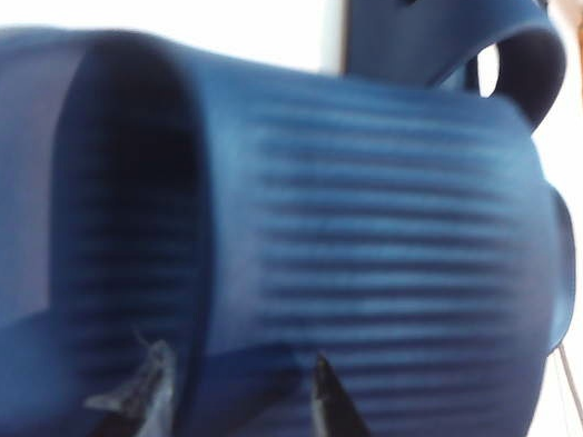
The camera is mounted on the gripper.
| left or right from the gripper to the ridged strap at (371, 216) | right |
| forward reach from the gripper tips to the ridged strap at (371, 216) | 28 mm |
